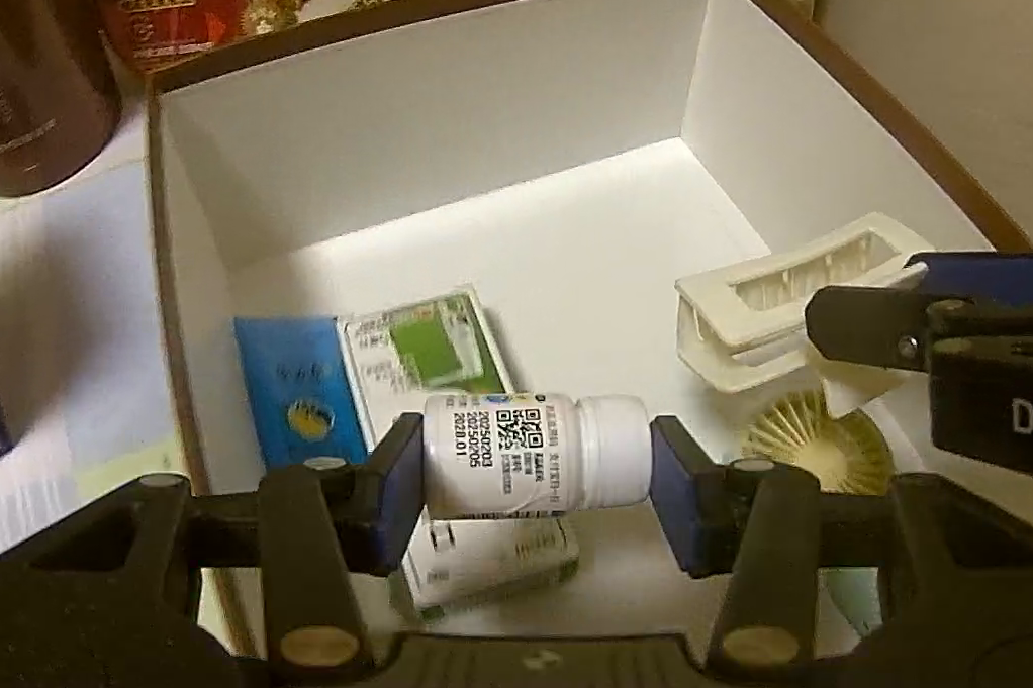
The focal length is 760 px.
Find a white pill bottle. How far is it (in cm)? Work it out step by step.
Location: (502, 456)
Edges: (536, 394), (538, 515)
Apparent size = √((538 - 536)² + (515 - 394)²) = 121 px
True size ≈ 2.3 cm
Depth = focal length × true size / apparent size = 760 × 2.3 / 121 = 14.4 cm
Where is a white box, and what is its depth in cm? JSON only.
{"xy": [564, 141], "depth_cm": 35.8}
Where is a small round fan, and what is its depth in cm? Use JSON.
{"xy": [845, 452], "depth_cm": 24.6}
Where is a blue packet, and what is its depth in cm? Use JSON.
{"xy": [300, 401], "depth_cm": 26.9}
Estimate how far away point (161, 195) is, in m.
0.21
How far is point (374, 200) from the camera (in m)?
0.34
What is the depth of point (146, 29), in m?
0.38
